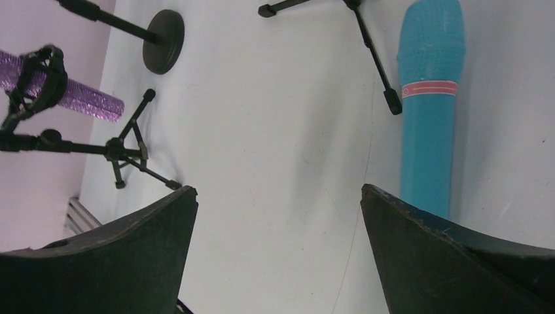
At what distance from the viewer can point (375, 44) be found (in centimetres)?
25.8

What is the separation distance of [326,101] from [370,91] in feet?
0.148

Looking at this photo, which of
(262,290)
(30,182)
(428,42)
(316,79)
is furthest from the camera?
(30,182)

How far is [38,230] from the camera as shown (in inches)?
27.01

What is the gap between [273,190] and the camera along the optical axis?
316mm

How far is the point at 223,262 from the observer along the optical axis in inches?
14.01

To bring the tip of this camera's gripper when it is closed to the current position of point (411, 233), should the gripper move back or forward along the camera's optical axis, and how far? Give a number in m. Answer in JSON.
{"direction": "back", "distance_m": 0.056}

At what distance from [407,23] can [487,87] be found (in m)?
0.075

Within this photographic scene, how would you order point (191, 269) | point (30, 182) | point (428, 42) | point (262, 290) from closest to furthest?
point (428, 42)
point (262, 290)
point (191, 269)
point (30, 182)

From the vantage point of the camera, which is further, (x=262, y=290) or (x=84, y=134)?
(x=84, y=134)

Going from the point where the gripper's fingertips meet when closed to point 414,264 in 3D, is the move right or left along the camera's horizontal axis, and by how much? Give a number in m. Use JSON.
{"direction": "right", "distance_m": 0.045}

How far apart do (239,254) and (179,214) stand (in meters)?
0.236

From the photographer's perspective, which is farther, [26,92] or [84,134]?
[84,134]

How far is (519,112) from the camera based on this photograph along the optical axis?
19.1 cm

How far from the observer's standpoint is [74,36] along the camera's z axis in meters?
0.642

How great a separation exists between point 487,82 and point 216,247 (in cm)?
33.1

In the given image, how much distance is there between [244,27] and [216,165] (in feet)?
0.608

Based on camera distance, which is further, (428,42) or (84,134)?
(84,134)

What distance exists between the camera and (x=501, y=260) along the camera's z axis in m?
0.056

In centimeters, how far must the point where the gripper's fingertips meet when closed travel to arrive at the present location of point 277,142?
17.2

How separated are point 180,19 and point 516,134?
18.56 inches

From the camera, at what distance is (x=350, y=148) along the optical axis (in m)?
0.265

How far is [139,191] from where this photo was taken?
1.643 feet

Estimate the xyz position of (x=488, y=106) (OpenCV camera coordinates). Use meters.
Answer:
(0.151, -0.037, 0.202)

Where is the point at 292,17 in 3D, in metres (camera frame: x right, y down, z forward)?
(0.015, -0.160, 0.320)

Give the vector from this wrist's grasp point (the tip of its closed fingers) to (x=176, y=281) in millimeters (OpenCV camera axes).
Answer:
(-43, 35, -31)

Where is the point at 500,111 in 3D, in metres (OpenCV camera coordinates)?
(0.156, -0.033, 0.197)
